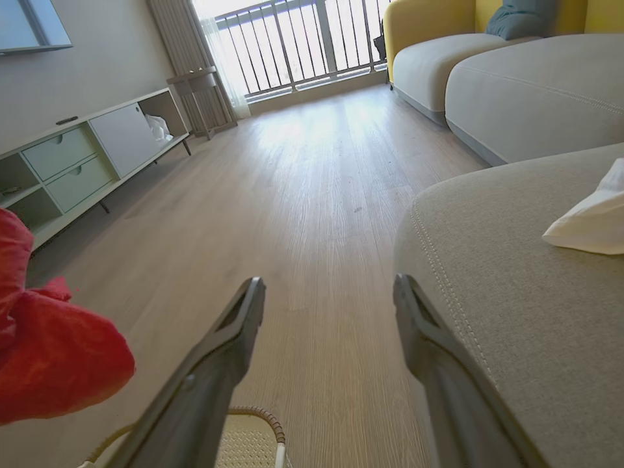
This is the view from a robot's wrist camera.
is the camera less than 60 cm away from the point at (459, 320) yes
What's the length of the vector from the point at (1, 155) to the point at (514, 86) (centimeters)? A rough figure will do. approx. 174 cm
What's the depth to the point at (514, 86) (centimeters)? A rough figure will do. approx. 88 cm
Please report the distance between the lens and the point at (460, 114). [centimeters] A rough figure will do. approx. 130 cm
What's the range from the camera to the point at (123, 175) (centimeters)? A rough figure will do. approx. 177 cm
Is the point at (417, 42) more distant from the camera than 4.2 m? no
